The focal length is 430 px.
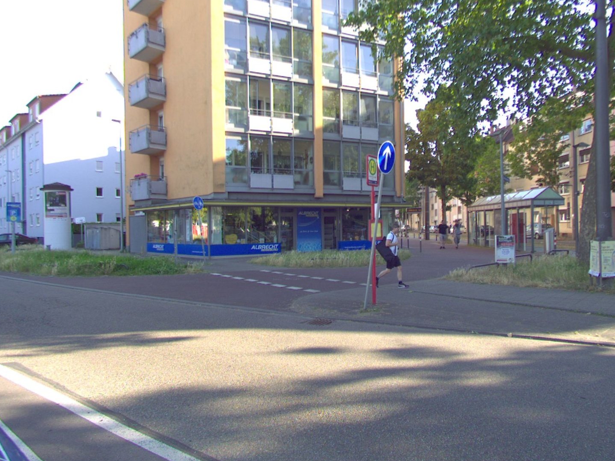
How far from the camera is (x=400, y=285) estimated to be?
11241 mm

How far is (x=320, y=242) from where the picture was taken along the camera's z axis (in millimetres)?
23532

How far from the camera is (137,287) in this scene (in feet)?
40.4

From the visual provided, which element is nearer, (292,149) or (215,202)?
(215,202)

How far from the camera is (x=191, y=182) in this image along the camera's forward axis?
2240cm

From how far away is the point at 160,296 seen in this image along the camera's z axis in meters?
10.7

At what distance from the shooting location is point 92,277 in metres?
15.1

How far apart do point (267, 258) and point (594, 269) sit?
14492mm

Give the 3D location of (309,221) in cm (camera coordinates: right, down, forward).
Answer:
(14, -47, 2330)

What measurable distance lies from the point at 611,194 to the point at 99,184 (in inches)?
1878

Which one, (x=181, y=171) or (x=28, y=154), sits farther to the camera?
(x=28, y=154)

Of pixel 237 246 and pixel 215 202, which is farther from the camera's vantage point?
pixel 237 246

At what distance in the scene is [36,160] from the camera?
1801 inches

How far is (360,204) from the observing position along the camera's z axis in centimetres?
2288

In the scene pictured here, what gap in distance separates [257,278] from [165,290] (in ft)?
10.4

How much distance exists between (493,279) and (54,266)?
15179 mm

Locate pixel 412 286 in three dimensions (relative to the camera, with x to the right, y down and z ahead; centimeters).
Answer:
(294, 151, 1180)

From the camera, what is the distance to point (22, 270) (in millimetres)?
17153

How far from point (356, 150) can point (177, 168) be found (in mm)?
9996

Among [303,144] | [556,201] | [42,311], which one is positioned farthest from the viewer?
[303,144]

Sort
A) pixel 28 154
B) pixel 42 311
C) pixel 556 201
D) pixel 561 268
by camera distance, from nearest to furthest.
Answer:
1. pixel 42 311
2. pixel 561 268
3. pixel 556 201
4. pixel 28 154

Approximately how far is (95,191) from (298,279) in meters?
40.4

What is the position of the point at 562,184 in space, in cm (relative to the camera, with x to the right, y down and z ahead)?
(2675, -467, 4331)
